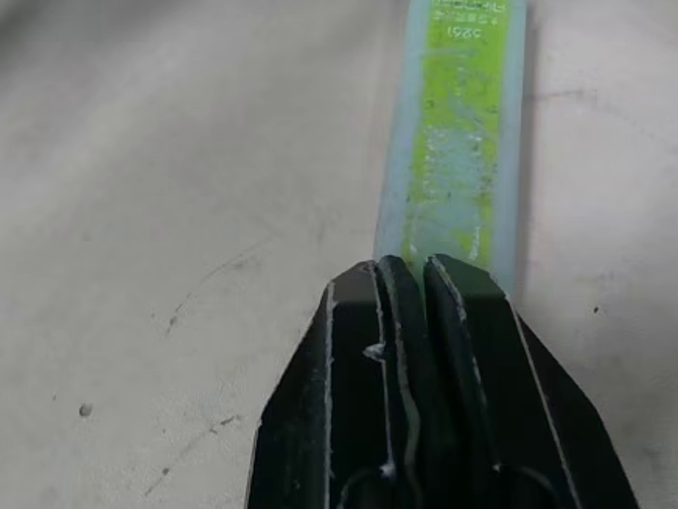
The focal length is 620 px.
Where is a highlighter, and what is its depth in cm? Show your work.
Location: (459, 125)
Edge pixels: (394, 122), (521, 136)
Span in the image = √((521 - 394)² + (136 - 122)²) = 128 px
Real span ≈ 2.4 cm
Distance = focal length × real span / span in the image = 620 × 2.4 / 128 = 11.6 cm
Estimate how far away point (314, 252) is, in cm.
11.5
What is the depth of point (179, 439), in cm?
10.3
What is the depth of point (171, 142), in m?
0.128
